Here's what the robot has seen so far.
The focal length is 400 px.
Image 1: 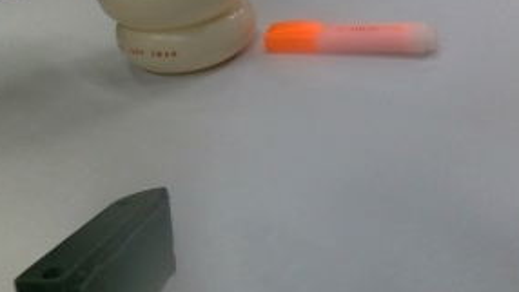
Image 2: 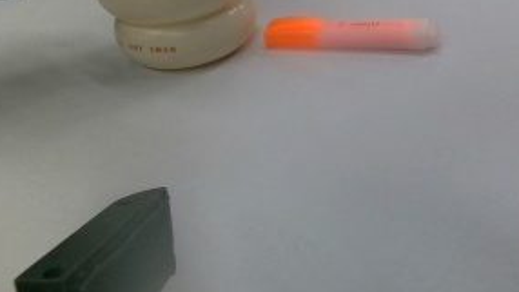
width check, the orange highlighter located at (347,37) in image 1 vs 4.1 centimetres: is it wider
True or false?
false

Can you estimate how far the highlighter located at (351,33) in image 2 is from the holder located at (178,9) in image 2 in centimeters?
Straight line: 11.1 centimetres.

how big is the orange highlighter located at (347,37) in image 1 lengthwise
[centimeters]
About 11.8 centimetres.

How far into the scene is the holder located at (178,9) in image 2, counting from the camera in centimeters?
Its depth is about 24.1 centimetres.

